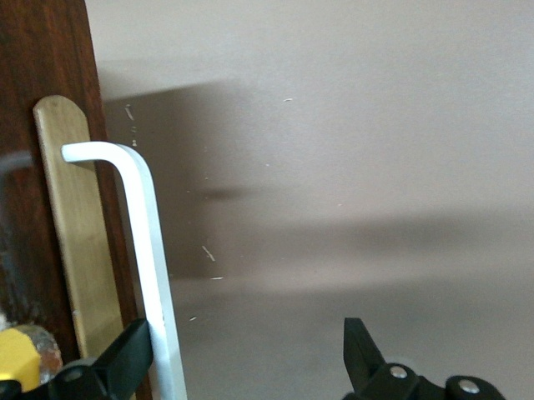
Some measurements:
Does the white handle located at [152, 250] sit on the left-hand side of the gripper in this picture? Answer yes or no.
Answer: Yes.
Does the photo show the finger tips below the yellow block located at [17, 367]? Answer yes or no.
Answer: No.
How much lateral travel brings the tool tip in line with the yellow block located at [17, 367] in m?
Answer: Left: 0.084 m.
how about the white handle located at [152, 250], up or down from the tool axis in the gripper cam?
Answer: Up.
